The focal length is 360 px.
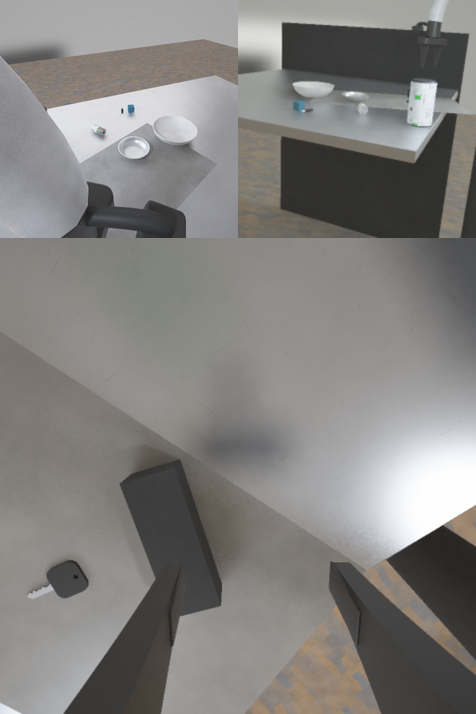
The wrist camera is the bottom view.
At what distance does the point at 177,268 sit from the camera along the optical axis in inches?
8.81

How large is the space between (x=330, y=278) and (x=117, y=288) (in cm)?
13.4

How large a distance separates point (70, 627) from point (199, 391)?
0.698ft

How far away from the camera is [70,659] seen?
290 millimetres

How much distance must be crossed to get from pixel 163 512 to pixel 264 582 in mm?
100

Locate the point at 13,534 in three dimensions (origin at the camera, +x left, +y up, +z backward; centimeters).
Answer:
(16.9, -4.3, -26.3)

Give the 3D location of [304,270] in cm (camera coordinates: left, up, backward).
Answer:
(-4.1, 12.8, -22.5)

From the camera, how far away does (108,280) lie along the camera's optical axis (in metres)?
0.224

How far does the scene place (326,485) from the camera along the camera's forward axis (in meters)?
0.259

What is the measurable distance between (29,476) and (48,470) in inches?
0.61

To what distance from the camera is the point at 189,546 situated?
23.7cm

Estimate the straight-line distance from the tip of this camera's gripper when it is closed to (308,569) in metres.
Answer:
0.140

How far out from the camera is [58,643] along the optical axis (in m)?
0.286

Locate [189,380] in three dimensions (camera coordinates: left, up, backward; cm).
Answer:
(3.3, 6.4, -24.0)

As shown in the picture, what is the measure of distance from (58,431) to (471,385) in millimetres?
281

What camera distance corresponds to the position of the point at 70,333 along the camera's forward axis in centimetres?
23.1

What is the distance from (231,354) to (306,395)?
2.26 inches

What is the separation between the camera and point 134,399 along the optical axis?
24.2 centimetres

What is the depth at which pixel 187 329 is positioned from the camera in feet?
0.762
